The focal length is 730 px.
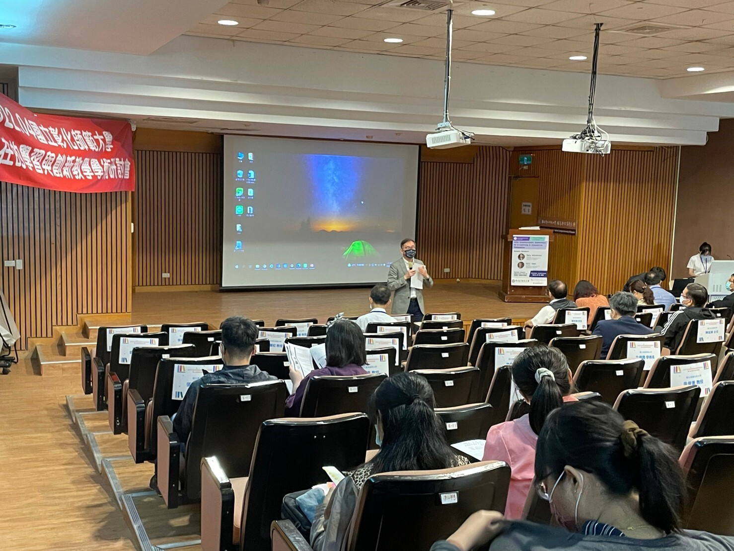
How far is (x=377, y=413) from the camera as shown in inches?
95.3

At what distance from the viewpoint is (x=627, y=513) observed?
1424 mm

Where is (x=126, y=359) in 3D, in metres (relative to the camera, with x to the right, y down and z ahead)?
(-1.84, 0.64, 5.56)

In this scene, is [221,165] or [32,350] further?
[221,165]

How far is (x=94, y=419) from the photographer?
6.55 m

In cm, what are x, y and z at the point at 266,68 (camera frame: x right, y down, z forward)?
(-121, -249, 878)

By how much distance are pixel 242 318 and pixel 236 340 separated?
14cm

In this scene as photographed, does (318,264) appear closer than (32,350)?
No

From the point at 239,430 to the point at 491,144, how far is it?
1169cm

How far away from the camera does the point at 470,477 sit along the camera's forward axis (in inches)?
85.4

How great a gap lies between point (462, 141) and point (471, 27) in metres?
1.28

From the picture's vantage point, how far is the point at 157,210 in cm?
1302

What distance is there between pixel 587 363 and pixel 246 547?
263cm

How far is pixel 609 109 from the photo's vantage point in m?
10.7

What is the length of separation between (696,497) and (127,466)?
392cm

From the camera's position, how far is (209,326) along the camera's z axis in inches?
396

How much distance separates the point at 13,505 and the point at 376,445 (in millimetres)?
2436

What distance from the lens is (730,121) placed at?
12.8 meters

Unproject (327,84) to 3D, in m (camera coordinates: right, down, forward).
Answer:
(-0.50, -2.38, 9.07)

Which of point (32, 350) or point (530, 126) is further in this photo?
point (530, 126)

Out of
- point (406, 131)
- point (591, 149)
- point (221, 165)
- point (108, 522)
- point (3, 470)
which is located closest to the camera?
point (108, 522)

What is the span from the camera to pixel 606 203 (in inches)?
516

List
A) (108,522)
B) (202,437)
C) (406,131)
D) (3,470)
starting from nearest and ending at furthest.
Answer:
(202,437), (108,522), (3,470), (406,131)
